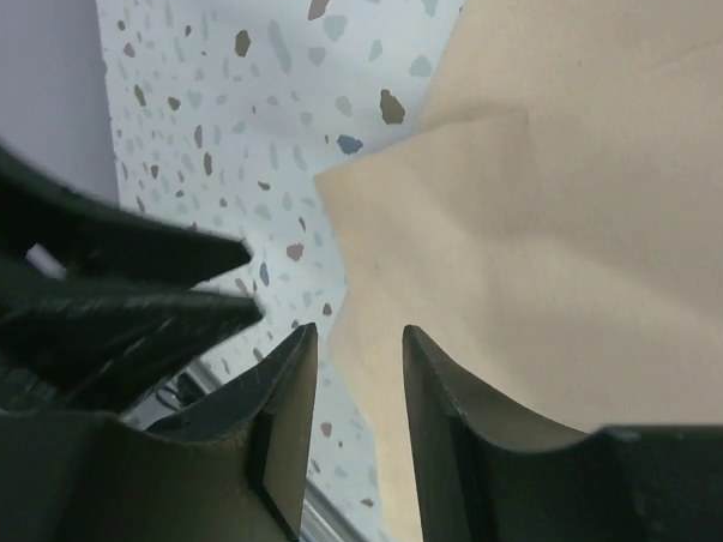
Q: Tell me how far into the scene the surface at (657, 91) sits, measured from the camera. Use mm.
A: 162
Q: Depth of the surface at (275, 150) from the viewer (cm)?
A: 32.7
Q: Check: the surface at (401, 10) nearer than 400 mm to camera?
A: Yes
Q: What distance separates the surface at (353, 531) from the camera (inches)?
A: 17.5
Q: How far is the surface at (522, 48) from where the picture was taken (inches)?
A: 7.4
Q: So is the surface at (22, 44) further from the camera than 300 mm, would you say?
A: Yes
